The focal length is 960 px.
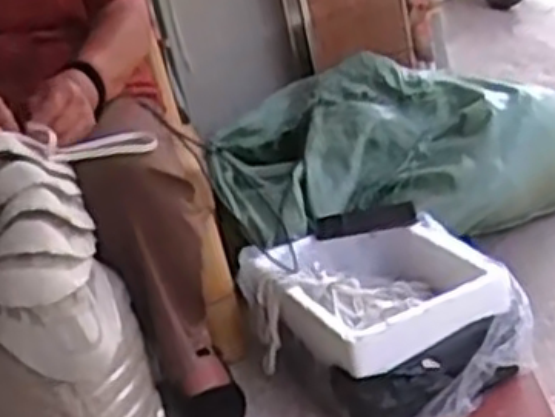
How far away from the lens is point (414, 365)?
4.056 ft

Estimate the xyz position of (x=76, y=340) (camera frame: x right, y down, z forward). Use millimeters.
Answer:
(-227, 149, 1092)

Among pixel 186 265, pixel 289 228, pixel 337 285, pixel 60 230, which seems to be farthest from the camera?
pixel 289 228

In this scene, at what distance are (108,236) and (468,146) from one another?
0.68 meters

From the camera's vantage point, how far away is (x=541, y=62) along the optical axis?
2689 mm

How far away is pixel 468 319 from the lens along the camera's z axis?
1.25m

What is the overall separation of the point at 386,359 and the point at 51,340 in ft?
1.36

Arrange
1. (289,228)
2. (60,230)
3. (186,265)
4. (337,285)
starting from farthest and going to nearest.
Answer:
(289,228)
(337,285)
(186,265)
(60,230)

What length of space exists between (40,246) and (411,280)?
60.1cm

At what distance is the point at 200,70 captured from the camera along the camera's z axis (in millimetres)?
2093

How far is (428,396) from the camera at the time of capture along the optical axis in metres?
1.25

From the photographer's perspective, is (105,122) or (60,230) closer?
(60,230)

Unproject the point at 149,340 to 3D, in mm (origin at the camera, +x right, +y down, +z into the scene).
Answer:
(-165, 171, 1249)

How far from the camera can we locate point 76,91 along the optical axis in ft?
3.88

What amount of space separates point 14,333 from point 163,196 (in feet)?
0.77

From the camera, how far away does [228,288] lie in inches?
58.34

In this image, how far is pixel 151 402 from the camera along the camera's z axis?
4.163 ft

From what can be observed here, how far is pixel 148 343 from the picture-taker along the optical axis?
4.091 feet

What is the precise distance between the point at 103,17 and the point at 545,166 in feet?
2.50

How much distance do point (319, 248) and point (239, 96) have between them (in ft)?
2.27

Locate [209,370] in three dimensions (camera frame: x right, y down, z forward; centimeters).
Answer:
(-9.7, 23.2, 137.9)

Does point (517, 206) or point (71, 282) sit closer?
point (71, 282)

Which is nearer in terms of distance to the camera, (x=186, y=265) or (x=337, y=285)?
(x=186, y=265)
